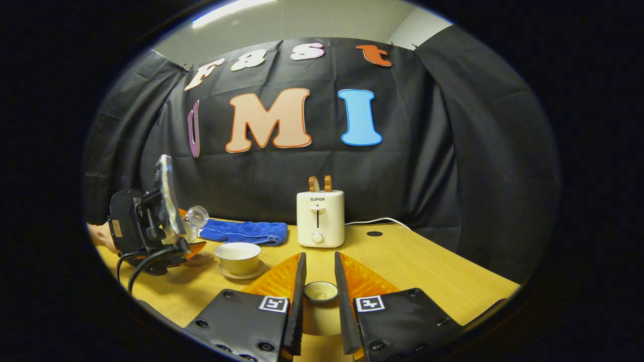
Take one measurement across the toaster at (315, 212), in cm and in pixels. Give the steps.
Actual size ≈ 13.0 cm
Edges: (296, 213), (344, 212)
Size in the image = √((344 − 296)² + (213 − 212)²) = 48 px
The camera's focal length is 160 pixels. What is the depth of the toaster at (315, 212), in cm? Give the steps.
Distance = focal length × actual size ÷ size in the image = 160 × 13.0 ÷ 48 = 43.3 cm
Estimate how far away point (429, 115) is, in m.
0.564
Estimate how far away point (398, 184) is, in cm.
61.0
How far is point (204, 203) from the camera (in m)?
0.671
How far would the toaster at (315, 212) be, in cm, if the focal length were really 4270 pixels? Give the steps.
Distance = focal length × actual size ÷ size in the image = 4270 × 13.0 ÷ 48 = 1156.5 cm
